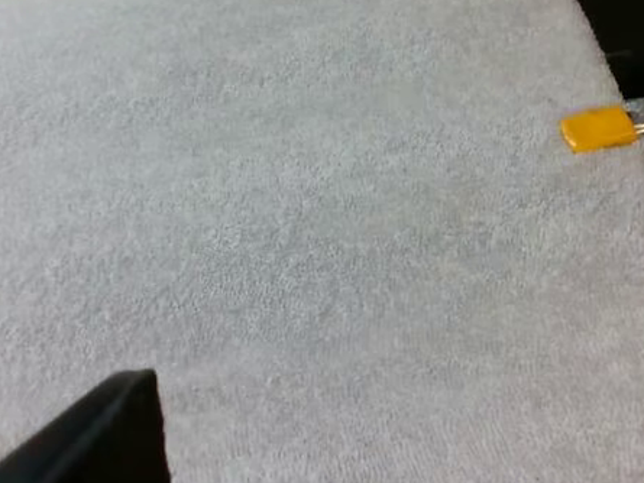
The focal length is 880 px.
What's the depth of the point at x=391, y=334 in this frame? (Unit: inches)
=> Maybe 15.2 in.
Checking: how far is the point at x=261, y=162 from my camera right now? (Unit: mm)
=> Roughly 478 mm.
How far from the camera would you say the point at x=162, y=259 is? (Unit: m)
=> 0.442 m from the camera.
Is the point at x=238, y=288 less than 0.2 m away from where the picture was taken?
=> no
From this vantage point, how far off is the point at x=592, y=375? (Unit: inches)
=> Depth: 13.9 in.
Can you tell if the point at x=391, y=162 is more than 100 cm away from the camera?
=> no
